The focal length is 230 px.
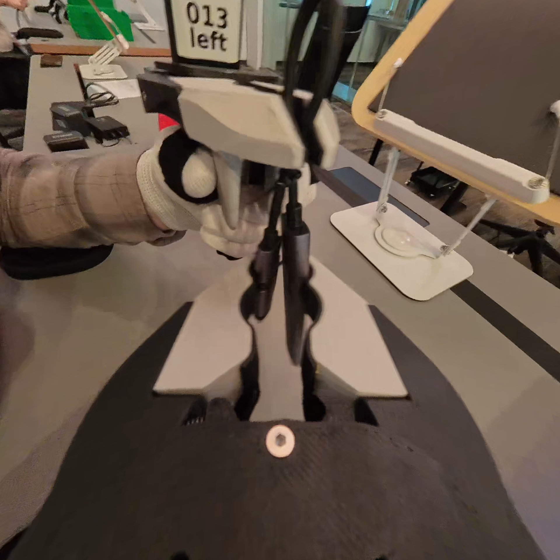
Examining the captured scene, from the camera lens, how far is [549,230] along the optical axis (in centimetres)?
134.7

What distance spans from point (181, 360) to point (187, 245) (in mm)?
334

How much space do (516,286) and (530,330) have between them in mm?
88

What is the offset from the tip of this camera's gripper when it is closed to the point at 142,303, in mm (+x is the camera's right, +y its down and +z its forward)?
(-177, 46, 149)

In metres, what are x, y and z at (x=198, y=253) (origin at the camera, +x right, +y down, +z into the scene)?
(-0.126, -0.041, 0.365)

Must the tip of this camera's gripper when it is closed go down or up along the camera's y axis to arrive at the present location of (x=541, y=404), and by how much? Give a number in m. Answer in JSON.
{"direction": "down", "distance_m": 0.159}

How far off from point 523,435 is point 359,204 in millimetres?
421

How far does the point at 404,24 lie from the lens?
315.1 centimetres

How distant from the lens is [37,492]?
18.6 centimetres

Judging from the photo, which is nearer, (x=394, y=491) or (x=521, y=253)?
(x=394, y=491)

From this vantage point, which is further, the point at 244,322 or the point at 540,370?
the point at 540,370

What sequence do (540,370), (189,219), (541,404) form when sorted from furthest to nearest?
1. (540,370)
2. (541,404)
3. (189,219)

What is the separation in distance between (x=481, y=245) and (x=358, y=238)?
249 mm

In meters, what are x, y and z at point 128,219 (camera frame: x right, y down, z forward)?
(-0.157, -0.063, 0.244)

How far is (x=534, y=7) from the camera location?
263mm

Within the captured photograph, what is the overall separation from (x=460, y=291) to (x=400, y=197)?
10.41 inches

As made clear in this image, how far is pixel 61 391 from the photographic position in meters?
0.23

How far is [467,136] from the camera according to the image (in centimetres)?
27.2

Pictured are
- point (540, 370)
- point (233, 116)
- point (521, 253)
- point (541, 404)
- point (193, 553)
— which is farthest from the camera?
point (521, 253)

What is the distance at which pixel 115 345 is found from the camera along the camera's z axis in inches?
10.42

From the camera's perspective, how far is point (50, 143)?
525mm

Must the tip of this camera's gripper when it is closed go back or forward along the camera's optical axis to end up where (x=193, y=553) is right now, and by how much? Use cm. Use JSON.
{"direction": "back", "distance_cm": 11.6}

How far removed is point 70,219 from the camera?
0.858ft

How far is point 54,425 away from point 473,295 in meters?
0.54

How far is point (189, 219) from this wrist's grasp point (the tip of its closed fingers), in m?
0.11

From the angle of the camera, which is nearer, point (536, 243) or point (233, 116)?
point (233, 116)

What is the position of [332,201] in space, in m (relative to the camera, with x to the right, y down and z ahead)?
(0.111, -0.165, 0.496)
